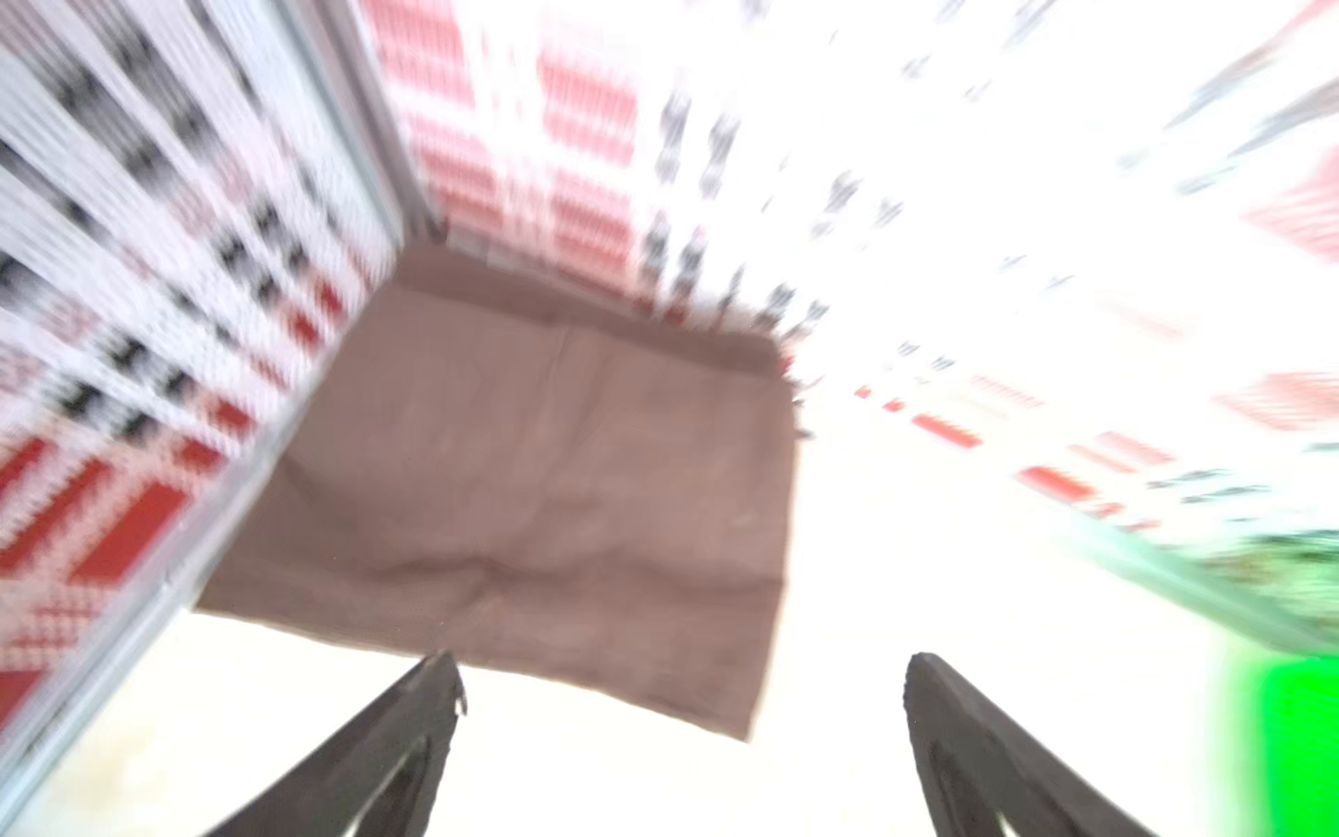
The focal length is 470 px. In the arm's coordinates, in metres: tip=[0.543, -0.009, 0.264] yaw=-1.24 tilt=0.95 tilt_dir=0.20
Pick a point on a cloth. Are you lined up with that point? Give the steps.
Cloth: pixel (523, 503)
Spot straight below the gripper: (607, 673)
Gap right in the picture ≈ -0.065 m
Gap up in the picture ≈ 0.096 m
Picture right, in the arm's axes = (cos(yaw), sin(yaw)) = (cos(-1.24), sin(-1.24)) = (0.325, -0.946)
Picture up, in the arm's axes = (-sin(yaw), cos(yaw)) = (0.946, 0.325)
Move = gap right · picture right + gap up · picture up = -0.065 · (0.325, -0.946) + 0.096 · (0.946, 0.325) = (0.070, 0.093) m
Target = tip + move = (0.543, -0.009) + (0.070, 0.093) = (0.613, 0.084) m
Length of the move = √(0.070² + 0.093²) = 0.116 m
Lined up (within 0.02 m)? 0.116 ≥ 0.02, so no
